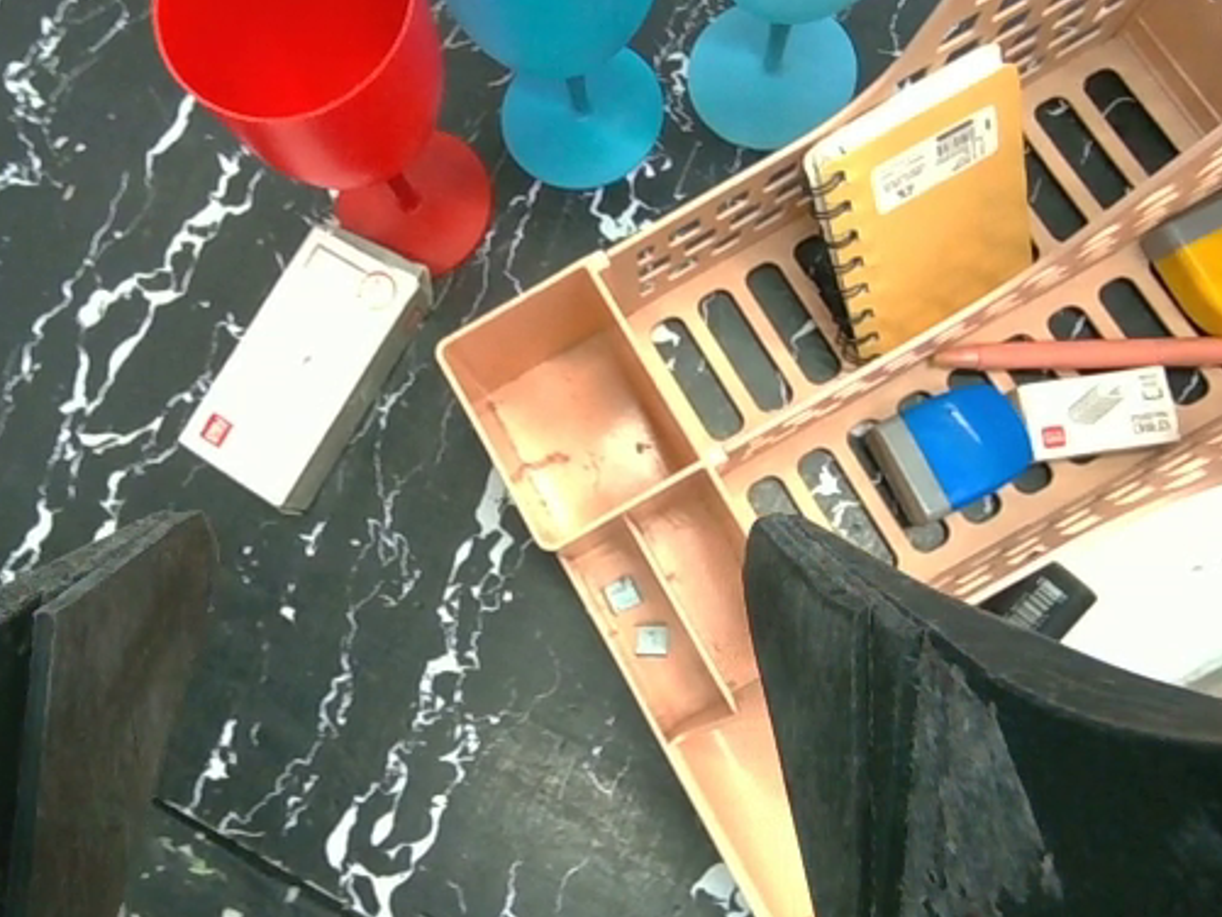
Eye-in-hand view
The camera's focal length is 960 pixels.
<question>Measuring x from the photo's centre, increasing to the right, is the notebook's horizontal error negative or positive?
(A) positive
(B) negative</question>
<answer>(A) positive</answer>
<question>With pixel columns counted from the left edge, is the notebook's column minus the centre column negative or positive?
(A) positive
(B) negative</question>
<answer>(A) positive</answer>
